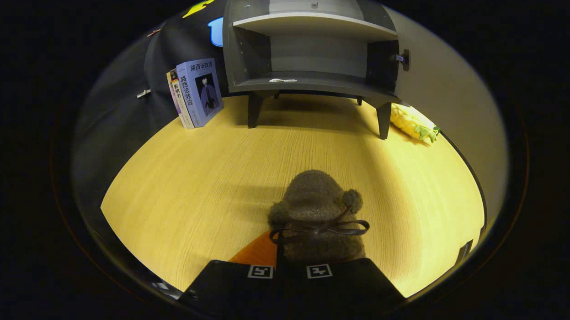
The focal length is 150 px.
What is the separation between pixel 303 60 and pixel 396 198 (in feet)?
1.885

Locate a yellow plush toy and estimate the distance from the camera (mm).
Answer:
[414,123], 269 mm

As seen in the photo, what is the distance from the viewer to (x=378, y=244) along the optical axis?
134 millimetres

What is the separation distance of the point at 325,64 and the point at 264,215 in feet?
1.907

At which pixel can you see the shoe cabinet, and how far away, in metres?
(311, 54), 0.413 metres

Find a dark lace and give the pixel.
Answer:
(336,228)

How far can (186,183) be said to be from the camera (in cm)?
24.7

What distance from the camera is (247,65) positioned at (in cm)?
30.2

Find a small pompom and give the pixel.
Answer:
(352, 200)

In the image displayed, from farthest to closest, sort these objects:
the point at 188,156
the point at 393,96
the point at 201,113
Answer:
the point at 201,113 → the point at 188,156 → the point at 393,96

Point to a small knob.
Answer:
(403, 59)

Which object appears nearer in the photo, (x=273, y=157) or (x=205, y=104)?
(x=273, y=157)

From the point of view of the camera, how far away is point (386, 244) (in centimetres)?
12.9

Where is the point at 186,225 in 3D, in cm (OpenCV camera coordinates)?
(-15.9, 11.8, 17.9)

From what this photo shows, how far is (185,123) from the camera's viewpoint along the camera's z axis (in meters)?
0.406

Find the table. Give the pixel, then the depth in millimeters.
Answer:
(187, 186), 241 millimeters

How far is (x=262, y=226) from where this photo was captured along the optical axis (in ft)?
0.591

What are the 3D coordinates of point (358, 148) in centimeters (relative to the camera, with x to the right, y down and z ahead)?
(15.1, -2.8, 28.4)

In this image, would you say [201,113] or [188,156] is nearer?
[188,156]

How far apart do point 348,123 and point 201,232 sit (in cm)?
42.5

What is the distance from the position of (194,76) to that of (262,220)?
0.471 meters

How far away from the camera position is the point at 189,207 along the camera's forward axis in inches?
8.13

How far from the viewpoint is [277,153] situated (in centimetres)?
29.6
